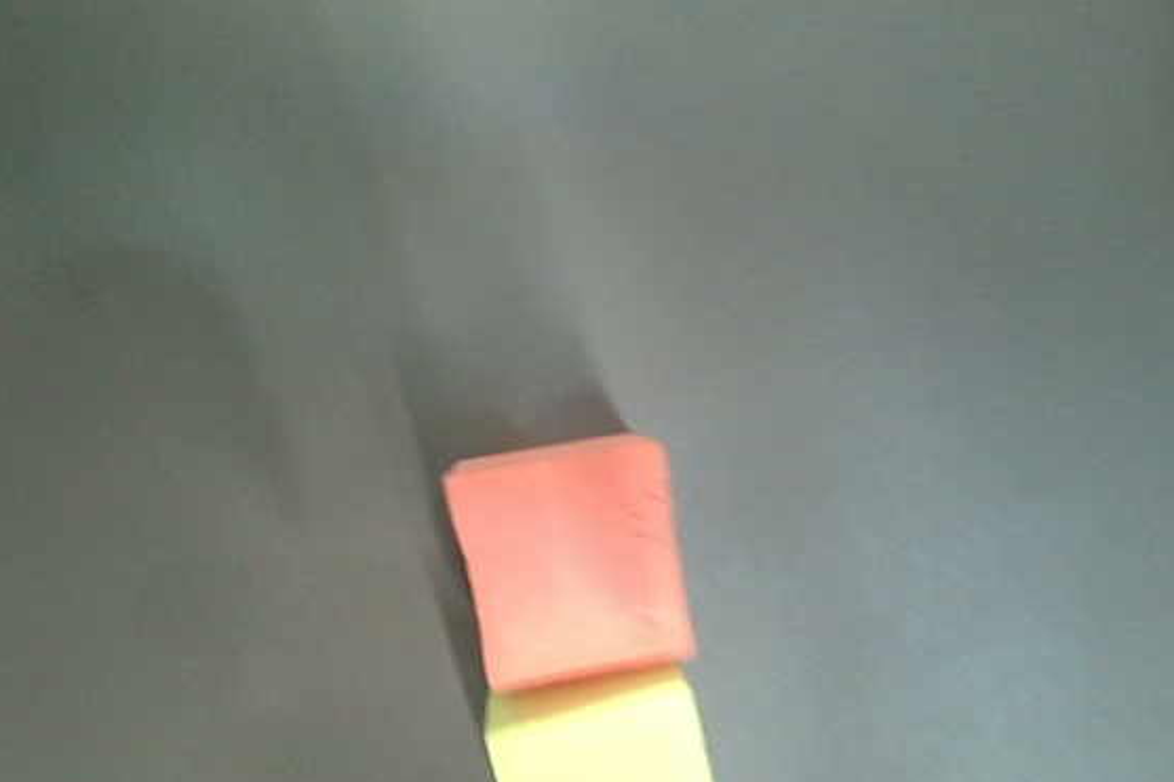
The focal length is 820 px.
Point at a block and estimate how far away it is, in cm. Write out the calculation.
Pixel: (563, 530)
Edges: (551, 447), (590, 672)
Apparent span = √((590 - 551)² + (672 - 447)²) = 228 px
Physical span ≈ 6.5 cm
Depth = focal length · physical span / apparent span = 820 · 6.5 / 228 = 23.4 cm
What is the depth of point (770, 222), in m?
0.273
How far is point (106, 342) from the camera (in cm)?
28.3
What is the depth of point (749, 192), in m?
0.272
